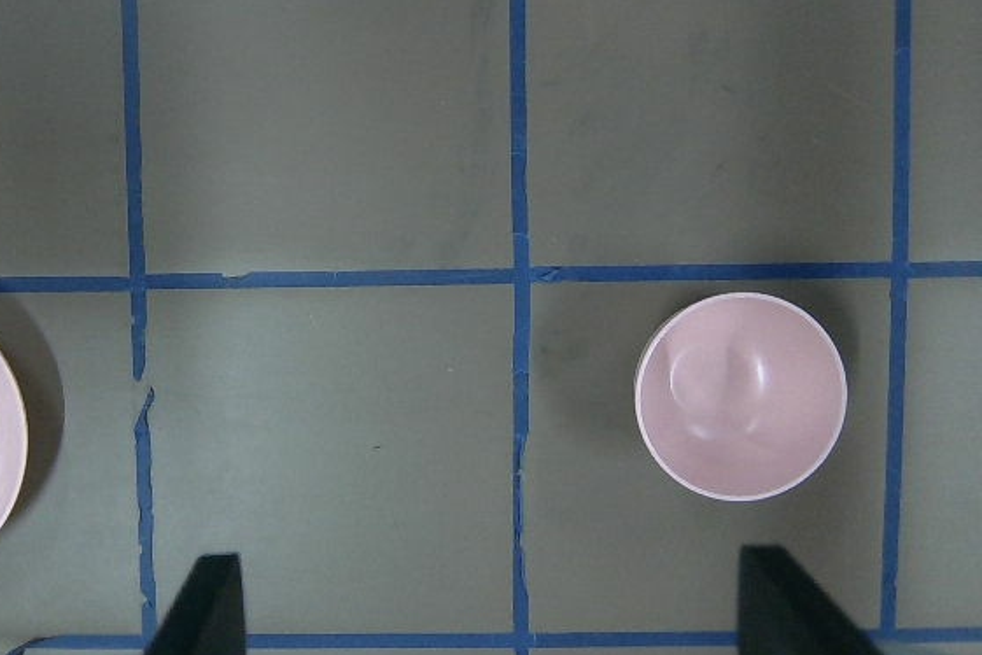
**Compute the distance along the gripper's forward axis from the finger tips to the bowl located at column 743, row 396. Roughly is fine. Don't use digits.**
three hundred forty-nine millimetres

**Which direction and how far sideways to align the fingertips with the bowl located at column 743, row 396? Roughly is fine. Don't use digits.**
one hundred eighty-five millimetres to the right

